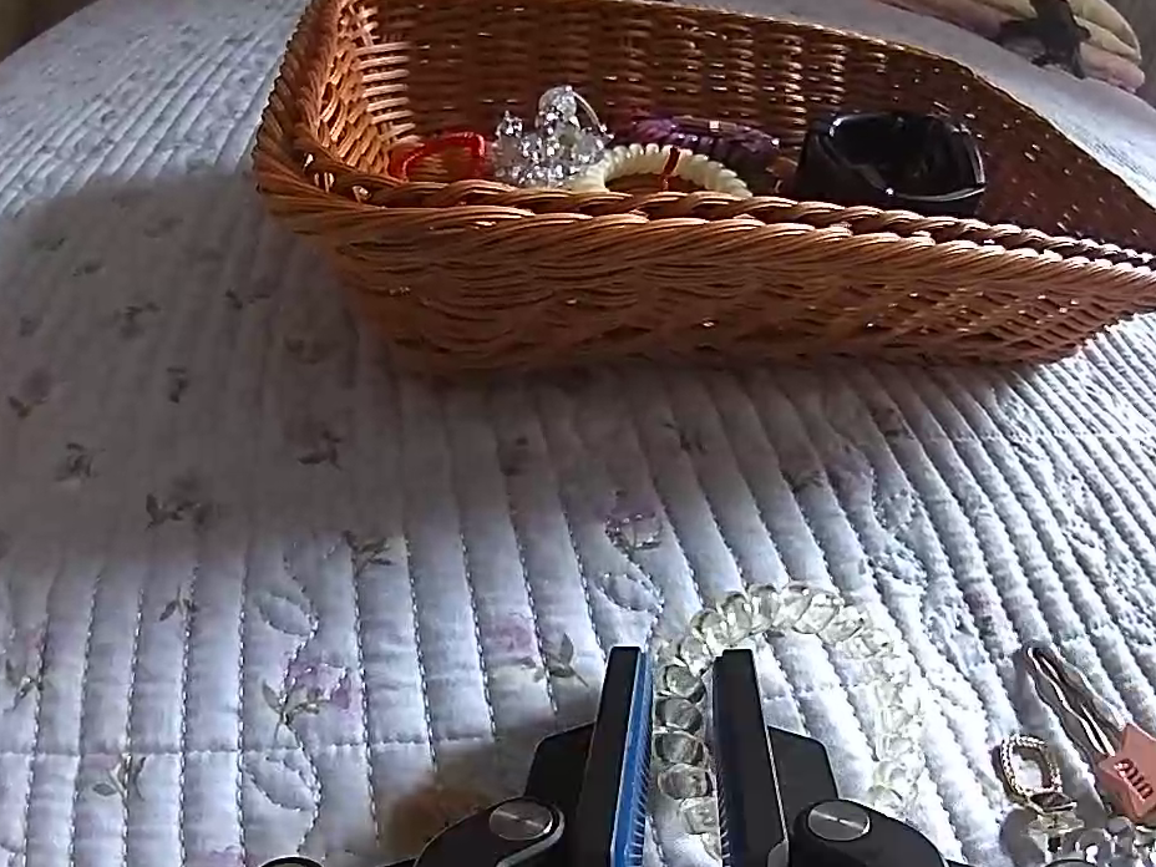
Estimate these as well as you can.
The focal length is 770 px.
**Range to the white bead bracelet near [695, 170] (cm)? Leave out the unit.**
23

